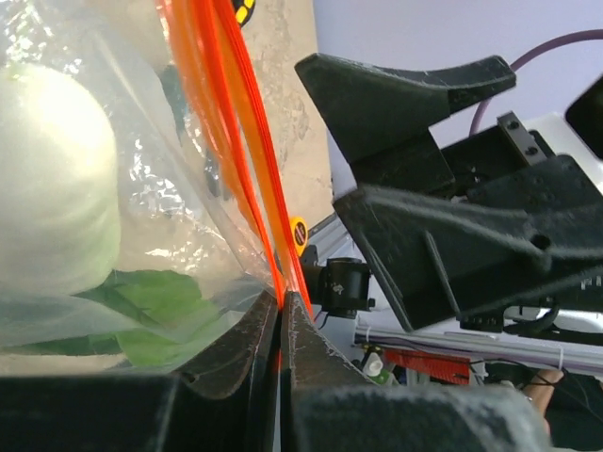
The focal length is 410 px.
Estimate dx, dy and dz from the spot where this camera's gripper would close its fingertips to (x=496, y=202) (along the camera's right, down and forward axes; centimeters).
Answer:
(9.6, -3.6, 3.8)

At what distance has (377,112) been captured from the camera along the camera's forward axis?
0.206m

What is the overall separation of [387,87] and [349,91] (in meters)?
0.019

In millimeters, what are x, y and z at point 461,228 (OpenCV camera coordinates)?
(60, 1, 152)

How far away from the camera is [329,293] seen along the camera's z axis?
595 millimetres

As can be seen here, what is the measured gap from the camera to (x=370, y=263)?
160 millimetres

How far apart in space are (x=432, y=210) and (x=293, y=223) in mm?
517

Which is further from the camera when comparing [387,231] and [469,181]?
[469,181]

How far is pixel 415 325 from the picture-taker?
17.6 cm

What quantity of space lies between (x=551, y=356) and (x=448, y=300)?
746 millimetres

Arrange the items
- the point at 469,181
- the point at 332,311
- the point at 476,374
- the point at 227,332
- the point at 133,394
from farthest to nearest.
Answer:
the point at 476,374
the point at 332,311
the point at 469,181
the point at 227,332
the point at 133,394

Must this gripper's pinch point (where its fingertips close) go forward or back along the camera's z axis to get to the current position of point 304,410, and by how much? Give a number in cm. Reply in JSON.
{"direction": "back", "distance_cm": 11.7}

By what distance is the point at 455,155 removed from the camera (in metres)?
0.231

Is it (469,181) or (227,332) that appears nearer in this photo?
(227,332)

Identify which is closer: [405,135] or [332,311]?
[405,135]

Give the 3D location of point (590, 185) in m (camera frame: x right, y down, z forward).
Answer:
(0.128, -0.018, 0.178)

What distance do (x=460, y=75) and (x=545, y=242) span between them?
0.105m

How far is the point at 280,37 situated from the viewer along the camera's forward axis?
649 millimetres

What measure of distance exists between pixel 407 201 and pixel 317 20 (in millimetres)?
785

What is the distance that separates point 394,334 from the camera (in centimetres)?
93.5

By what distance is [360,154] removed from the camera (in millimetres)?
229

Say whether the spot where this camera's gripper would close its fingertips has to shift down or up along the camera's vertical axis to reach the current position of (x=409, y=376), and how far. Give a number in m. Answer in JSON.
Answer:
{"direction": "down", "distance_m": 0.487}

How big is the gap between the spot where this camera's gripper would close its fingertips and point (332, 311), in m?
0.466

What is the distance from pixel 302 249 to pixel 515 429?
25.78 inches

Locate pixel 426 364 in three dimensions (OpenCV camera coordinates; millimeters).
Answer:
(321, 357, 1037)

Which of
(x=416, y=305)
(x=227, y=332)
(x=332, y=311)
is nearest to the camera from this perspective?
(x=227, y=332)

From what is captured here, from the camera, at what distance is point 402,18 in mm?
745
